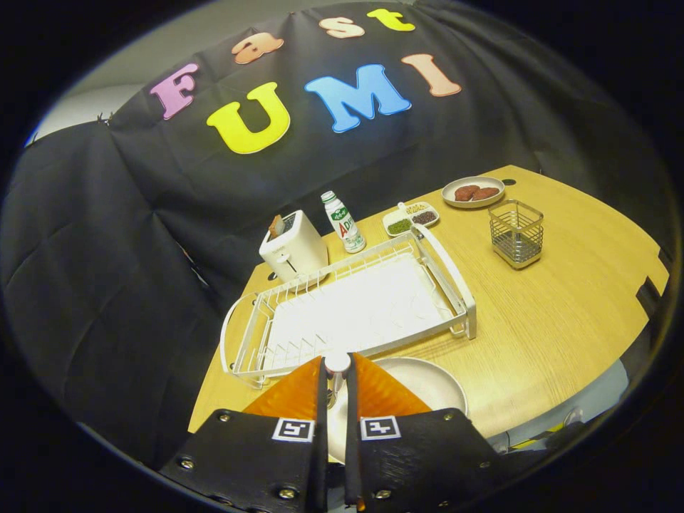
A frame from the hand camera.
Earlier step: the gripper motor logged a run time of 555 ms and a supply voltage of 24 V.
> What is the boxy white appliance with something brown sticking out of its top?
A toaster
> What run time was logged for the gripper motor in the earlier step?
The gripper motor's logged run time was 555 ms.
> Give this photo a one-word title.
Kitchenware
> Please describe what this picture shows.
A gripper with orange fingers reaches over a wooden table holding a dish rack, plates, a bottle and other kitchen items, with colorful letters on a black cloth behind it.
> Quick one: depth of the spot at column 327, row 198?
The depth is 22.4 in.
